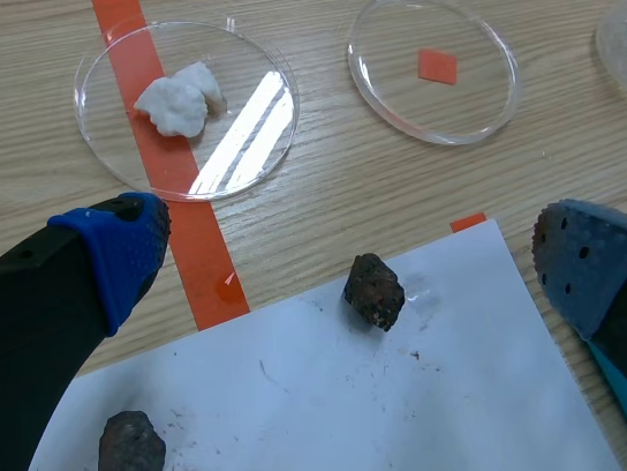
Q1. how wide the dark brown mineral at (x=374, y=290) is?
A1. 24 mm.

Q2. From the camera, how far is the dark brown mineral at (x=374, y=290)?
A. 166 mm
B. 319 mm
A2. A

